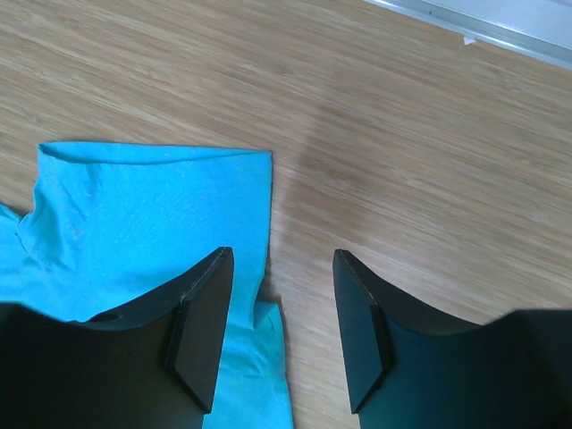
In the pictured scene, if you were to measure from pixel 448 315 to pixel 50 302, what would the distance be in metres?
0.280

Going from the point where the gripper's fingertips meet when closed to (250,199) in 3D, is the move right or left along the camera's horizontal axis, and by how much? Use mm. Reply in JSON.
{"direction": "left", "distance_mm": 21}

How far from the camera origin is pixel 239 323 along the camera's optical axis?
0.226 m

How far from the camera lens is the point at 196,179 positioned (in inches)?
9.01

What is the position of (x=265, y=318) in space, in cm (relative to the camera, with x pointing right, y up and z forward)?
(-1.4, -6.8, 22.8)

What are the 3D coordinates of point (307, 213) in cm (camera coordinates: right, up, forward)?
(1.3, 0.1, 22.2)

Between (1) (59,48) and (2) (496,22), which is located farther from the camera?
(1) (59,48)

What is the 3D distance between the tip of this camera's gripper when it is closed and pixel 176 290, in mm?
60

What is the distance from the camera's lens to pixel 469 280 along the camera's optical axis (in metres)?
0.211

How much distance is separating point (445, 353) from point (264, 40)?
210 mm

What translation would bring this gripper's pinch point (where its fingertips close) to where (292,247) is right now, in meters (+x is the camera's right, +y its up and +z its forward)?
(0.006, -0.003, 0.076)

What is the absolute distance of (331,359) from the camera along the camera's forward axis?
231 millimetres

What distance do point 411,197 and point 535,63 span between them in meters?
0.098

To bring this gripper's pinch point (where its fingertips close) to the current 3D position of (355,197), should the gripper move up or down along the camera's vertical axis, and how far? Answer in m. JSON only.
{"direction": "up", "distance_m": 0.028}

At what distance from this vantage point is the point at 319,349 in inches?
9.12

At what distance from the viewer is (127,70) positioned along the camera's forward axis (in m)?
0.228

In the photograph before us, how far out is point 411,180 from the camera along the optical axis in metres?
0.209

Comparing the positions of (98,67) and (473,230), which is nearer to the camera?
(473,230)

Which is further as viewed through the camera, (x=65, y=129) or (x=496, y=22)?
(x=65, y=129)

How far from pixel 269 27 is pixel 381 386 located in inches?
8.09

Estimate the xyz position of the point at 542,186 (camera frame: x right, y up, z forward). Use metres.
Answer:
(0.146, 0.016, 0.198)

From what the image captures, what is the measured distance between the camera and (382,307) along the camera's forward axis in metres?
0.084

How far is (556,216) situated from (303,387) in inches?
7.44

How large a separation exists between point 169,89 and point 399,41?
0.475 feet

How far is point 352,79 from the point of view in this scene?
208 millimetres
